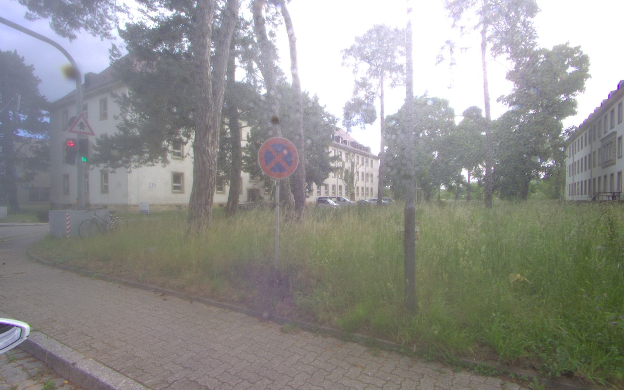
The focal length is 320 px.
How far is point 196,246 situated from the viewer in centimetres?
590

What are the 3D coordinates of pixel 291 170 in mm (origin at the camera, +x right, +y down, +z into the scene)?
(-304, -430, 4692)

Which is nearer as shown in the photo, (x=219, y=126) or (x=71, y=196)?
(x=219, y=126)

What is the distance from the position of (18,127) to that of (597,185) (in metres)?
67.4

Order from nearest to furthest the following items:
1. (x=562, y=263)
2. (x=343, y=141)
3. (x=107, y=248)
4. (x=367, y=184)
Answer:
(x=562, y=263) → (x=107, y=248) → (x=343, y=141) → (x=367, y=184)

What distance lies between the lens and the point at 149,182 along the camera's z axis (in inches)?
1231

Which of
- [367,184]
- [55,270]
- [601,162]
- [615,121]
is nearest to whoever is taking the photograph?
[55,270]

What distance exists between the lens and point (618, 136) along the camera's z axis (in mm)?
33972

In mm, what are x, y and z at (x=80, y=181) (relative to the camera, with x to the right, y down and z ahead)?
(-25251, -2075, 34710)

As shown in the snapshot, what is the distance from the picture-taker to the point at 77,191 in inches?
1382

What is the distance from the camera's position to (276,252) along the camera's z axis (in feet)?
20.0

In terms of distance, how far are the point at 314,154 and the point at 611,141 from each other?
34.1 meters

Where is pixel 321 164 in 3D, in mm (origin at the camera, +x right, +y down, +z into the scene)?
(906, -3362, 30897)

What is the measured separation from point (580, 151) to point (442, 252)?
212 feet

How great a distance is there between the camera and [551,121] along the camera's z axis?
40.2 m

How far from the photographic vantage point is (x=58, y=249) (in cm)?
813

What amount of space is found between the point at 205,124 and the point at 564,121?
59769 millimetres

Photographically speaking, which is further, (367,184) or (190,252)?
(367,184)

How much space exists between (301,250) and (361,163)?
72.6 meters

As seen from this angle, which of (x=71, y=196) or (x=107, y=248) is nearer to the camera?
(x=107, y=248)

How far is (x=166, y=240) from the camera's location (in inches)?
252

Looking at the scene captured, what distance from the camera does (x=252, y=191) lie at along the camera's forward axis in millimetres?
44665

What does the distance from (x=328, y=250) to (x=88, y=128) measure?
1102cm
